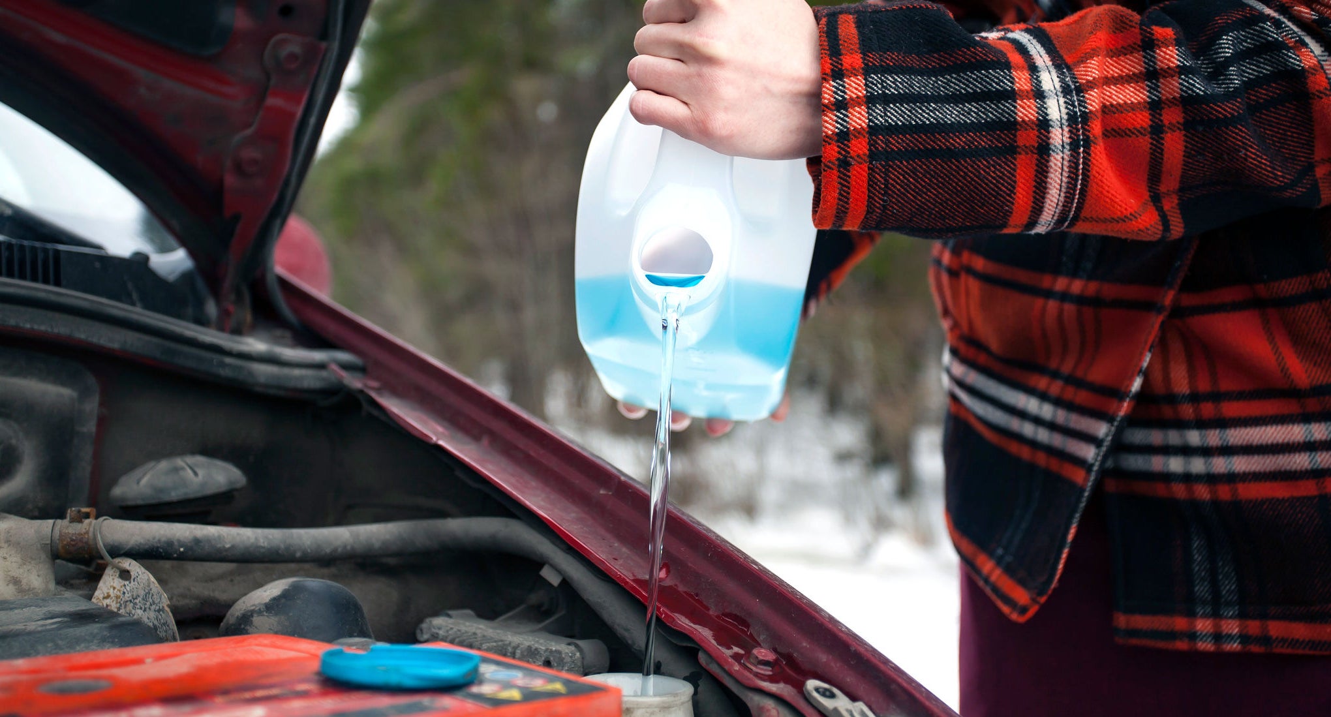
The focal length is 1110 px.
Before the grasp: does the white plastic jug fit within a 3.7 inches grip aperture?
a: Yes
b: No
-> b
Where along the depth axis is the white plastic jug, counting from the camera?
a: 90.7 inches
b: 26.8 inches
c: 14.5 inches
d: 49.3 inches
-> b
